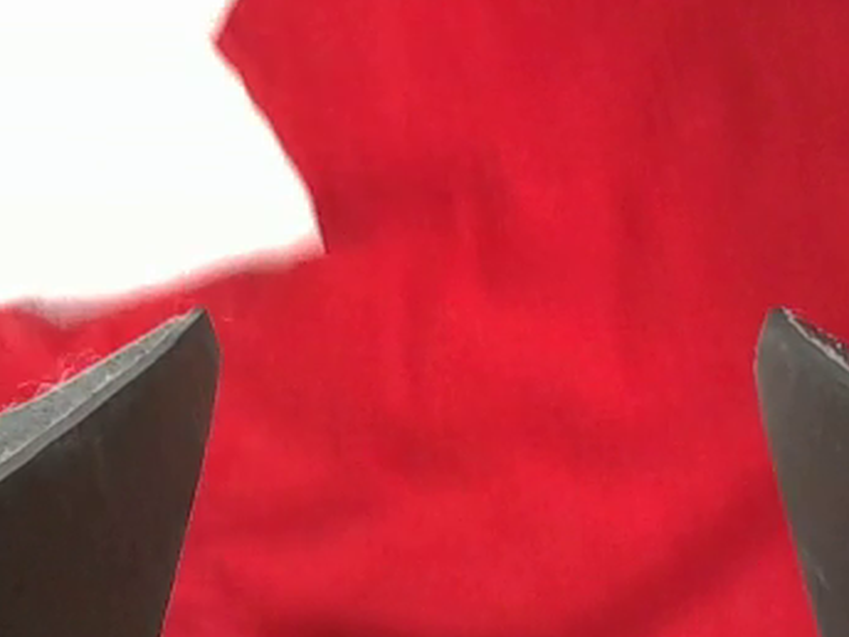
Q: Estimate how far the cloth at 596,119 sits to the left or right of the gripper tips. Answer in m.
A: 0.035 right
Q: remaining fingertip advance to the cloth at 596,119? Answer in m.
A: 0.140
